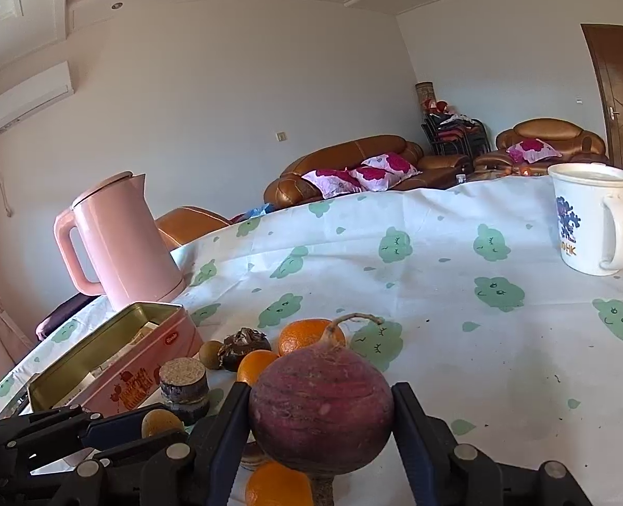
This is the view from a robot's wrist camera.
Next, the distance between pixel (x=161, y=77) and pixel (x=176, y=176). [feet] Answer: 3.1
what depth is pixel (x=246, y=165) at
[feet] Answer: 9.3
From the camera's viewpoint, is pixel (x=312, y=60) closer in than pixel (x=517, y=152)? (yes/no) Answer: No
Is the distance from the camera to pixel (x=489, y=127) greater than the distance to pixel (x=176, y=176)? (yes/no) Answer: Yes
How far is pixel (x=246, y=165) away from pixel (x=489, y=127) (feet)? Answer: 10.3
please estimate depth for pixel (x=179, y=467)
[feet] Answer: 0.2
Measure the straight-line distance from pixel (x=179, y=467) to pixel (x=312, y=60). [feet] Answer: 12.4
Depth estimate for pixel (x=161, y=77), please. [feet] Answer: 7.5
